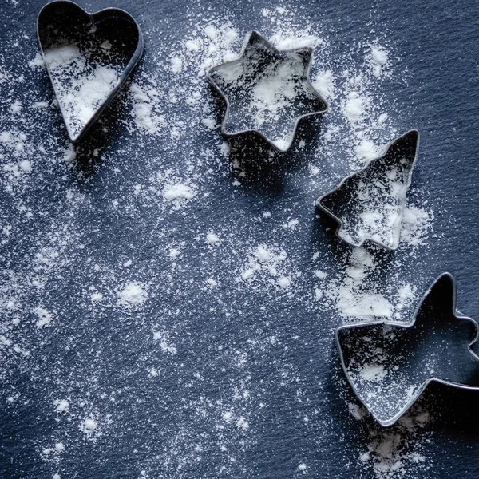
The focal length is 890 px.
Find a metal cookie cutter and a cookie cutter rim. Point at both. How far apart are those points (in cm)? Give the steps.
Metal cookie cutter: at (266, 91), depth ≈ 35.0 cm
Cookie cutter rim: at (228, 103), depth ≈ 34.5 cm
Offset across the image ≈ 1.6 cm
Depth offset = 35.0 - 34.5 = 0.5 cm
Total distance = √(offset across the image² + depth offset²) = √(1.6² + 0.5²) = 1.7 cm
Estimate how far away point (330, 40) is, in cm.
35.2
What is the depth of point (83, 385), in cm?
34.9
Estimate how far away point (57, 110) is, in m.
0.35
